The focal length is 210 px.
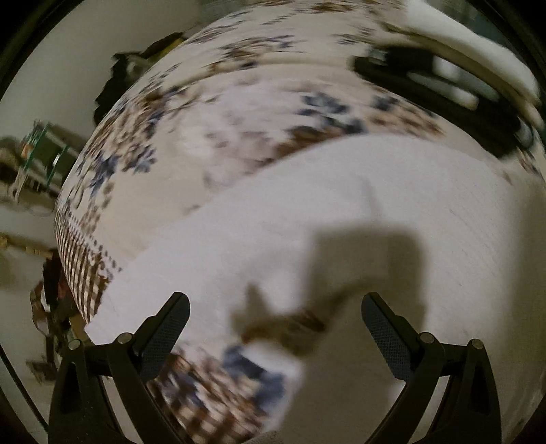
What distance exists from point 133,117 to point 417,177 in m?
0.546

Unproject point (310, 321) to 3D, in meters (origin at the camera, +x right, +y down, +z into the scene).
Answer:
(0.032, 0.080, 0.172)

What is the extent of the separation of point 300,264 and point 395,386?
15.8 centimetres

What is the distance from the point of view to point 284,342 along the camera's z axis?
171 millimetres

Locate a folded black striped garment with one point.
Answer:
[436,88]

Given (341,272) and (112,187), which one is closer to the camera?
(341,272)

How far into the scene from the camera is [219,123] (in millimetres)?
267

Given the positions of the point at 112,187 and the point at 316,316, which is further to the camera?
the point at 112,187

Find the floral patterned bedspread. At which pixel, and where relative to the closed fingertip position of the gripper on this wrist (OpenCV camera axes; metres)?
[222, 112], offset (-0.078, -0.213, 0.143)

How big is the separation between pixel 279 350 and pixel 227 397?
0.274ft

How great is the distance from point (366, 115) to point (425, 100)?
4.10 inches

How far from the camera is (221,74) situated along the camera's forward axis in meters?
0.312

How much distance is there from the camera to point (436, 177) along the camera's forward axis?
0.606ft

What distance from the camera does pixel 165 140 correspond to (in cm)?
28.4

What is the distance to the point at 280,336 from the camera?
0.568 ft

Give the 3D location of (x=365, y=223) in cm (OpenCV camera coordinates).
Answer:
(8.6, -0.7, 18.4)

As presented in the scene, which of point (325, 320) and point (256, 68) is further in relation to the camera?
point (256, 68)

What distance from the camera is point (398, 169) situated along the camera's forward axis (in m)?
0.194

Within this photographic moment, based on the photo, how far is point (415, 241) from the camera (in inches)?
6.75

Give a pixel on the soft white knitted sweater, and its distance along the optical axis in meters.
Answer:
(358, 219), 0.186 meters
